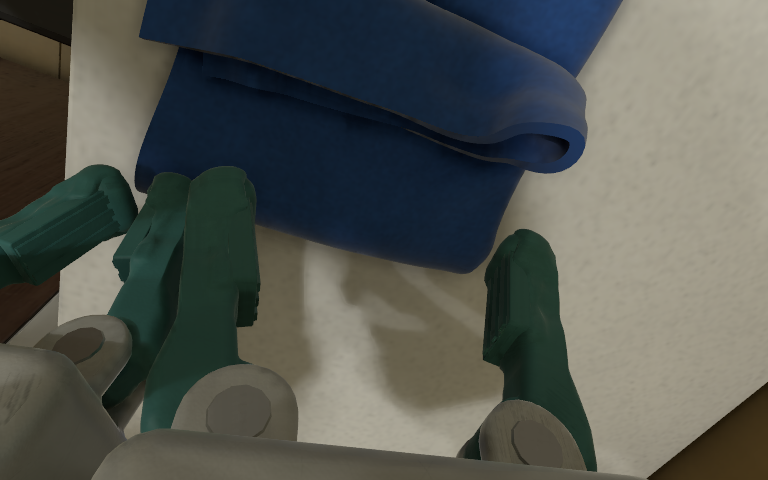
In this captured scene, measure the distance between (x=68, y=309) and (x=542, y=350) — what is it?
246mm

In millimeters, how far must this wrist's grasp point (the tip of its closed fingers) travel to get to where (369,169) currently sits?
52

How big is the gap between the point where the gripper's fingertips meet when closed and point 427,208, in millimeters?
53

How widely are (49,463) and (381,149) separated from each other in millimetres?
135

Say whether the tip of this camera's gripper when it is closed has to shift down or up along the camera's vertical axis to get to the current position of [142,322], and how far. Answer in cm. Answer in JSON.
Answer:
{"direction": "down", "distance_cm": 2.3}

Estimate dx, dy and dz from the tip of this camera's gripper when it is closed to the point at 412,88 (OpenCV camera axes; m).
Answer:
(0.011, -0.046, 0.009)

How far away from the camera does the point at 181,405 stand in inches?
2.35

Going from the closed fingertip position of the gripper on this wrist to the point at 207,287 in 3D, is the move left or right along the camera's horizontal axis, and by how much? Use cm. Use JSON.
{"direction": "left", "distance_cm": 3.4}

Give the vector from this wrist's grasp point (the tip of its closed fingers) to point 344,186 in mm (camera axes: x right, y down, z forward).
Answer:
(-15, -19, 46)

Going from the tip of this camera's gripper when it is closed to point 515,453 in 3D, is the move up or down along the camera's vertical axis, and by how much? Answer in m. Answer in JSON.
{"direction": "down", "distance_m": 0.040}

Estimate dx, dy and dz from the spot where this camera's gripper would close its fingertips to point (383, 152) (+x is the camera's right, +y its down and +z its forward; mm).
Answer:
(1, -32, 43)

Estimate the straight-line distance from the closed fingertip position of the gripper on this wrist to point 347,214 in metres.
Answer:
0.051

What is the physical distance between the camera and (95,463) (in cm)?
7.5

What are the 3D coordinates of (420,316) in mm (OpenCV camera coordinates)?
(22, 45, 239)

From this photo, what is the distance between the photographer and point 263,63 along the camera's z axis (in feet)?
0.409

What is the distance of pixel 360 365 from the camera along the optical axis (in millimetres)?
256

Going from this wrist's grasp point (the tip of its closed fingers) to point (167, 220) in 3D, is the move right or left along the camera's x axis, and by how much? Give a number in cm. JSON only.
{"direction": "left", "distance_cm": 6.3}

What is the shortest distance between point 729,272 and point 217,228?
283 mm

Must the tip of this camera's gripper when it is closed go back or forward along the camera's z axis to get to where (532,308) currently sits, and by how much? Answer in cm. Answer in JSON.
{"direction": "back", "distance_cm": 2.4}

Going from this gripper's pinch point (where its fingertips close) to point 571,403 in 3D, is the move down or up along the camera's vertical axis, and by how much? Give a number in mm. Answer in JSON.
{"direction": "down", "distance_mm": 37}
